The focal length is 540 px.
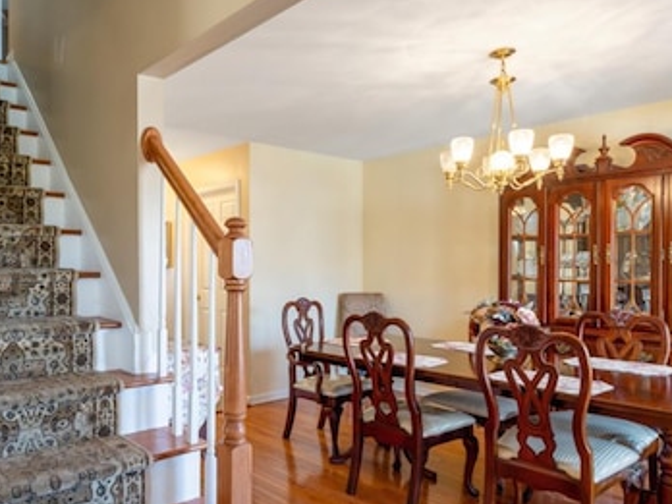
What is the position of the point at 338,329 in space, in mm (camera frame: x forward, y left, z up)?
(5644, 18, -804)

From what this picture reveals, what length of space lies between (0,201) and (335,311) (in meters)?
3.75

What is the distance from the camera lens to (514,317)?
2.99 m

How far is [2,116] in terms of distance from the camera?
9.55ft

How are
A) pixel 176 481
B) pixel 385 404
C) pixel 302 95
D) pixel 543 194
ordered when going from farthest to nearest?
pixel 543 194 > pixel 302 95 > pixel 385 404 > pixel 176 481

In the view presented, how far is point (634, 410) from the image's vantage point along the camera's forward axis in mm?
2401

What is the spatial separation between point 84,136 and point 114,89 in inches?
14.2

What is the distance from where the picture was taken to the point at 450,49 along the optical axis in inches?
120

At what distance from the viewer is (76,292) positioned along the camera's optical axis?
221 centimetres

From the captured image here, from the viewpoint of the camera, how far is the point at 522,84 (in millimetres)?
3683

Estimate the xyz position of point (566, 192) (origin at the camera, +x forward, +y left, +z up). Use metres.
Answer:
(4.32, -1.59, 0.42)

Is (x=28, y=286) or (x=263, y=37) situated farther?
(x=263, y=37)

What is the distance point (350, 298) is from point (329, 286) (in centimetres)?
25

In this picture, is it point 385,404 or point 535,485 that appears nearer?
point 535,485

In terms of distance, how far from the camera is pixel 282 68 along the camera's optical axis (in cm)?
320

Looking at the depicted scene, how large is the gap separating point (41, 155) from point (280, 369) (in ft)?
10.3

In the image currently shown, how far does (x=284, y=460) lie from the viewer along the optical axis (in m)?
3.44

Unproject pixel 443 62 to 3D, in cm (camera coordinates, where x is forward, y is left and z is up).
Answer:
(324, -56, 106)

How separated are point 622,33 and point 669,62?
635 mm

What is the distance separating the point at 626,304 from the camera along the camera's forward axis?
4075 millimetres

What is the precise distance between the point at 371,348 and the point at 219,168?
117 inches

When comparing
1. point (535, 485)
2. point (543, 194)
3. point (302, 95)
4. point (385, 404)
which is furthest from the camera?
point (543, 194)
